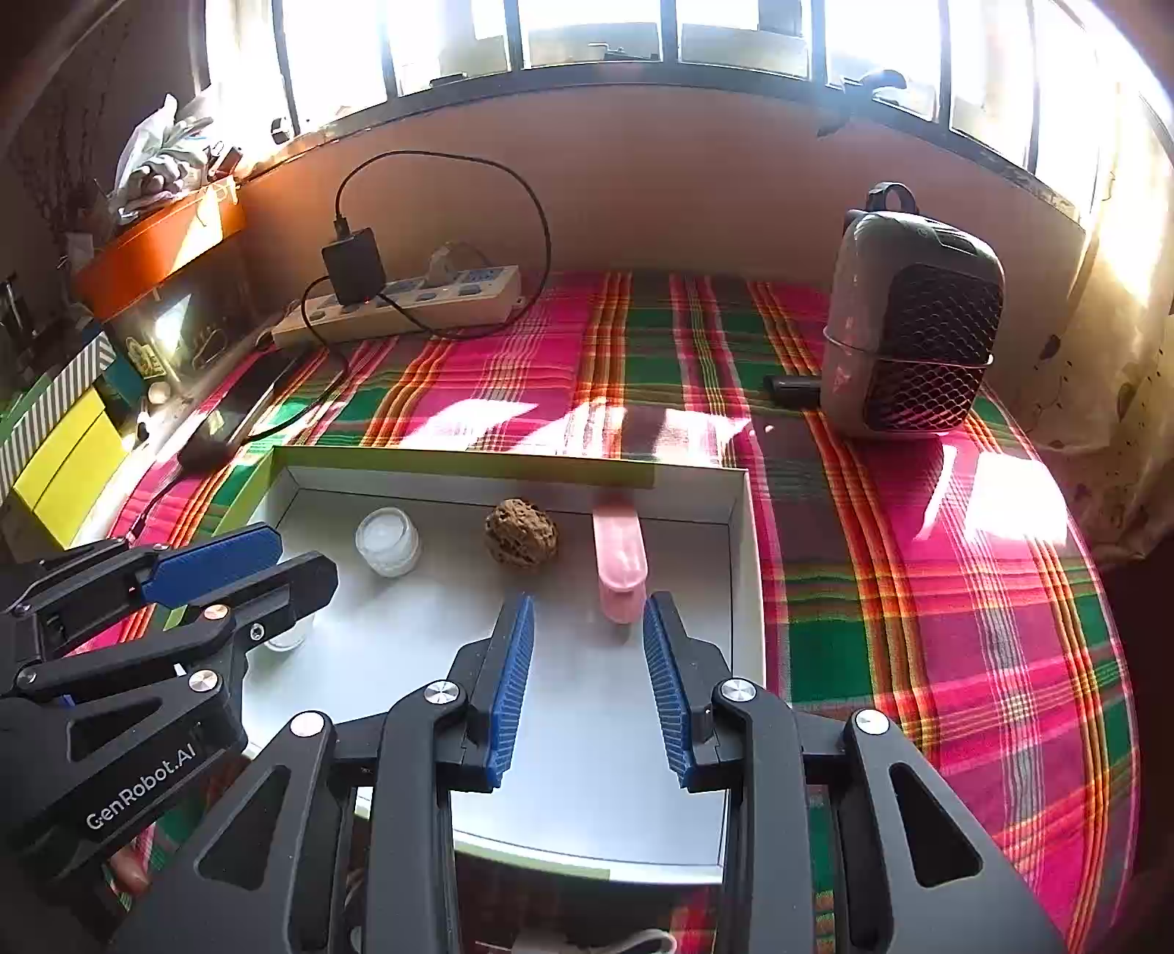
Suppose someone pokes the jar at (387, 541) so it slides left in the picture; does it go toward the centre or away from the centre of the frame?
away from the centre

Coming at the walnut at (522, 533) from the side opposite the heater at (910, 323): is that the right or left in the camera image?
left

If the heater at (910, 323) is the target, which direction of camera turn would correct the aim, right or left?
right

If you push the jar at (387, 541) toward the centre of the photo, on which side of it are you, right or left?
left

